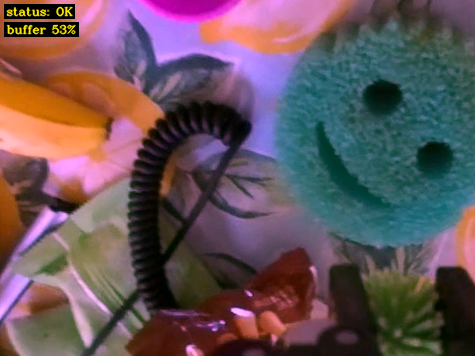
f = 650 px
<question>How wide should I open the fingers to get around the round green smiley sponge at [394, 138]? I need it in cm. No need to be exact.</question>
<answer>10</answer>
